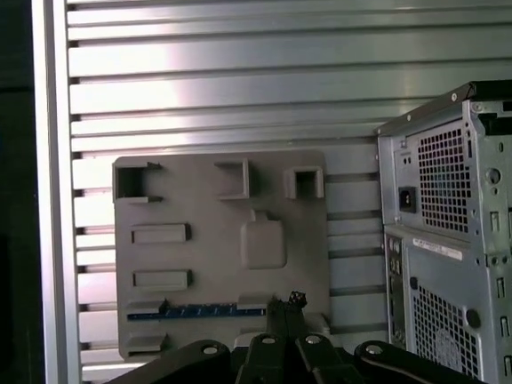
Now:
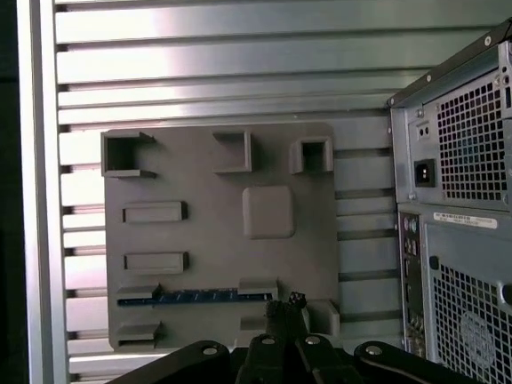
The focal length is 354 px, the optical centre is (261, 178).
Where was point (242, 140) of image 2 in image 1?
[241, 169]
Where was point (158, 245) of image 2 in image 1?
[164, 263]
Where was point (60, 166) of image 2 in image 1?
[73, 190]
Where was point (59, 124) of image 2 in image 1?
[72, 151]
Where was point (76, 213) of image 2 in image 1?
[87, 234]
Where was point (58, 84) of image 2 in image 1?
[71, 114]
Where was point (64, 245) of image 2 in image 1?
[77, 263]
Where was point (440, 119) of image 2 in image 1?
[420, 153]
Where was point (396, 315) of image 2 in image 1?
[383, 327]
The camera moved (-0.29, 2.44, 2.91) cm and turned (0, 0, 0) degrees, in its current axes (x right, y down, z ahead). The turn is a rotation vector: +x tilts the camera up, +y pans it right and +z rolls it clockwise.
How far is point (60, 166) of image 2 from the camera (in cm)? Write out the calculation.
Same point in image 1: (73, 190)
Lens distortion: small
Without the rotation = (73, 190) rotated by (0, 0, 0) degrees = (73, 190)
Parallax in y = 190 − 166 = 24 px
Pixels from centre = 190 − 178 = 12 px
Depth = (focal length × move down − pixels from centre × move ahead) / parallax = (354 × 2.44 − 12 × 2.91) / 24 = (863.76 − 34.92) / 24 = 828.84 / 24 = 34.5 cm
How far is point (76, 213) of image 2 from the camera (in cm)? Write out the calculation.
Same point in image 1: (87, 234)
Lens distortion: small
Without the rotation = (87, 234) rotated by (0, 0, 0) degrees = (87, 234)
Parallax in y = 234 − 213 = 21 px
Pixels from centre = 234 − 178 = 56 px
Depth = (focal length × move down − pixels from centre × move ahead) / parallax = (354 × 2.44 − 56 × 2.91) / 21 = (863.76 − 162.96) / 21 = 700.8 / 21 = 33.4 cm
